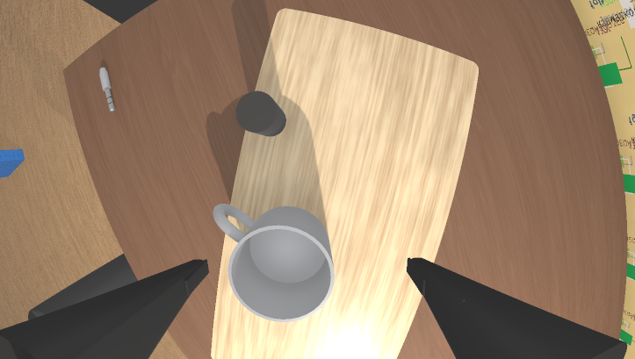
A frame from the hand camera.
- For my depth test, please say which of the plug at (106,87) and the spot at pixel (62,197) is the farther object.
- The spot at pixel (62,197)
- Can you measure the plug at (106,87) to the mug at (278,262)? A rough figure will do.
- 288 mm
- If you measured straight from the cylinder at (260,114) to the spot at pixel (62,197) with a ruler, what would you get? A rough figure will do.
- 1679 mm
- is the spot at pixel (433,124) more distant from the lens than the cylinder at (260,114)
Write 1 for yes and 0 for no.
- 1
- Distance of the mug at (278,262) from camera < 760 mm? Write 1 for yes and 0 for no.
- 1
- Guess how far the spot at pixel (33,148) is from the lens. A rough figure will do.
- 1194 mm
